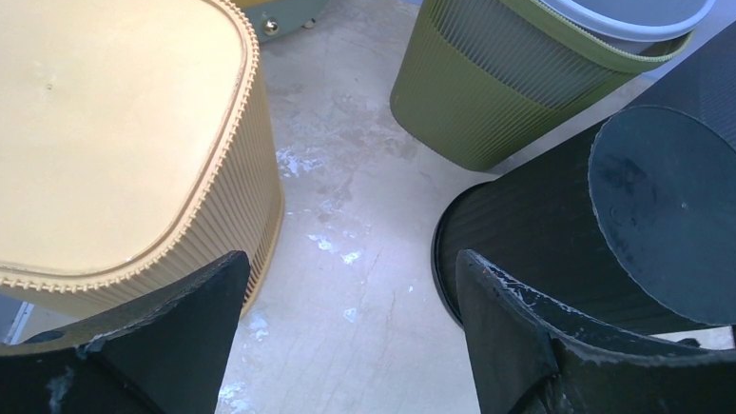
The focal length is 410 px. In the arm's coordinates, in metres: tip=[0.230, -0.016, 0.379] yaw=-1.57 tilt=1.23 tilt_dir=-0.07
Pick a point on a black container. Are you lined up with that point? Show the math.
Black container: pixel (625, 223)
Going straight down, the gripper lands at: (299, 324)
Gap right in the image ≈ 0.222 m
Gap up in the image ≈ 0.059 m
Image right, in the arm's axes = (cos(yaw), sin(yaw)) = (cos(-1.57), sin(-1.57)) = (0.001, -1.000)
Image up, in the arm's axes = (-sin(yaw), cos(yaw)) = (1.000, 0.001)
Move = gap right × image right + gap up × image up = 0.222 × (0.001, -1.000) + 0.059 × (1.000, 0.001) = (0.059, -0.222) m
New position = tip + move = (0.230, -0.016) + (0.059, -0.222) = (0.289, -0.238) m
Distance to move = √(0.059² + (-0.222)²) = 0.230 m
Lined up (within 0.02 m)? 0.230 ≥ 0.02, so no
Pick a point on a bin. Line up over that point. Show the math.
Bin: pixel (124, 187)
Going straight down, the gripper lands at: (299, 324)
Gap right in the image ≈ -0.109 m
Gap up in the image ≈ 0.045 m
Image right, in the arm's axes = (cos(yaw), sin(yaw)) = (cos(-1.57), sin(-1.57)) = (0.001, -1.000)
Image up, in the arm's axes = (-sin(yaw), cos(yaw)) = (1.000, 0.001)
Move = gap right × image right + gap up × image up = -0.109 × (0.001, -1.000) + 0.045 × (1.000, 0.001) = (0.045, 0.109) m
New position = tip + move = (0.230, -0.016) + (0.045, 0.109) = (0.275, 0.093) m
Distance to move = √(0.045² + 0.109²) = 0.118 m
Lined up before the move (within 0.02 m)? 0.118 ≥ 0.02, so no
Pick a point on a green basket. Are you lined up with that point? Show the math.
Green basket: pixel (504, 70)
Going straight down, the gripper lands at: (299, 324)
Gap right in the image ≈ 0.174 m
Gap up in the image ≈ 0.232 m
Image right, in the arm's axes = (cos(yaw), sin(yaw)) = (cos(-1.57), sin(-1.57)) = (0.001, -1.000)
Image up, in the arm's axes = (-sin(yaw), cos(yaw)) = (1.000, 0.001)
Move = gap right × image right + gap up × image up = 0.174 × (0.001, -1.000) + 0.232 × (1.000, 0.001) = (0.232, -0.174) m
New position = tip + move = (0.230, -0.016) + (0.232, -0.174) = (0.462, -0.190) m
Distance to move = √(0.232² + (-0.174)²) = 0.290 m
Lined up (within 0.02 m)? 0.290 ≥ 0.02, so no
